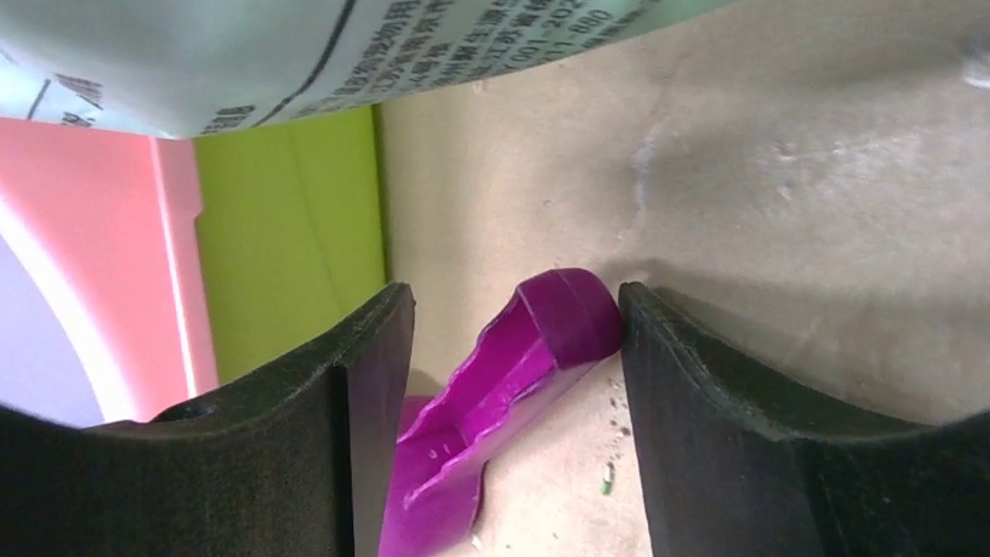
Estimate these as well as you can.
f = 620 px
Q: Could you estimate how far the magenta plastic scoop is from the fingertips of the gripper in cm? Roughly is fine.
A: 2cm
